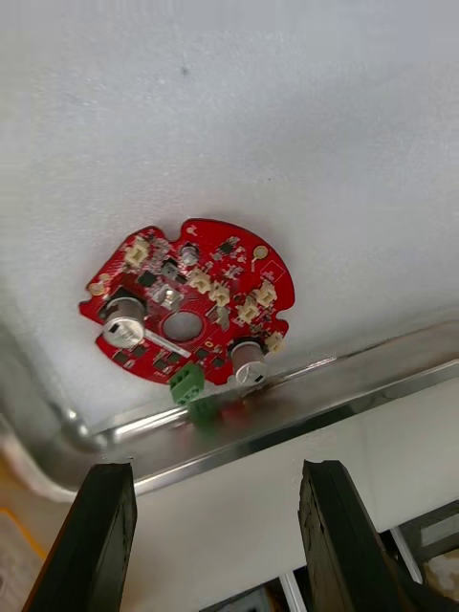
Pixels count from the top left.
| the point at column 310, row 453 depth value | 24.5 centimetres. |
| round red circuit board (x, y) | column 186, row 301 |
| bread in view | No. |
